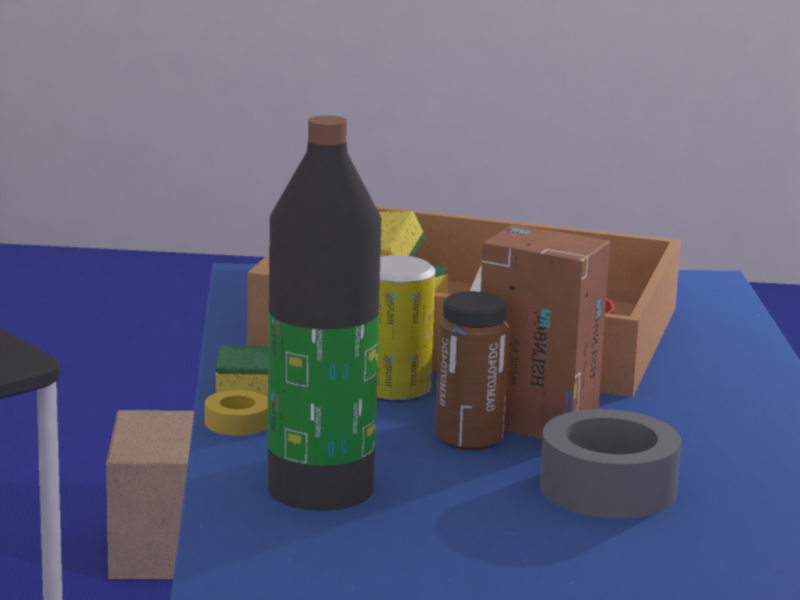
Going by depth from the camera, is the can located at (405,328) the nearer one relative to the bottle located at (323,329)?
no

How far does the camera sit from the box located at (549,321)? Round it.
1.7m

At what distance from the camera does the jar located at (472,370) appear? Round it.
1.7m

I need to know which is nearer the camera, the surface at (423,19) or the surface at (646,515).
the surface at (646,515)

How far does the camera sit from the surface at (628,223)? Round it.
4.8m

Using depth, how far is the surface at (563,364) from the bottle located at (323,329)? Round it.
0.3m

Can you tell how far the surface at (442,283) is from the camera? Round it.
2.1m

